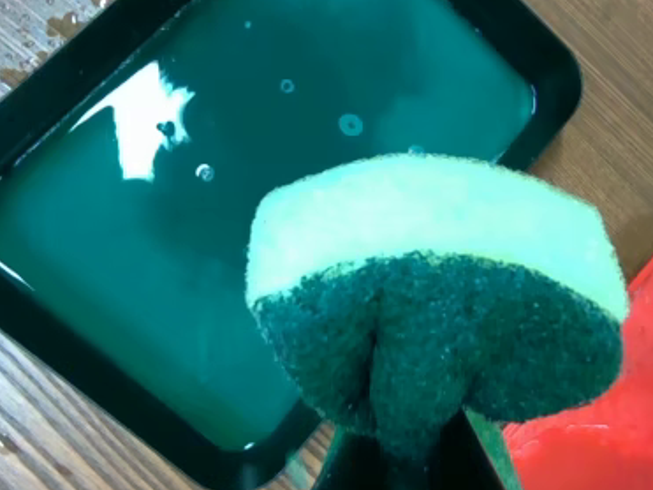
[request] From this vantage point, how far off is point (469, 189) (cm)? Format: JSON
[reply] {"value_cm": 6.5}
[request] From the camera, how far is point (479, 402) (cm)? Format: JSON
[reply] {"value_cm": 8.2}
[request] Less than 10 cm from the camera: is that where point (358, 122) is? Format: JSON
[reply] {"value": false}
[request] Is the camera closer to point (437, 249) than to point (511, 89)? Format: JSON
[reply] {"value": true}
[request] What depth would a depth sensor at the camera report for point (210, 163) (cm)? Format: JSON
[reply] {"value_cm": 29.1}
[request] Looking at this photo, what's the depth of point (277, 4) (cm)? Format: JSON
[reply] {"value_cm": 29.8}
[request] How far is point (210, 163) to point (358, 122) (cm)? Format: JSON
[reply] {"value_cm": 7.7}
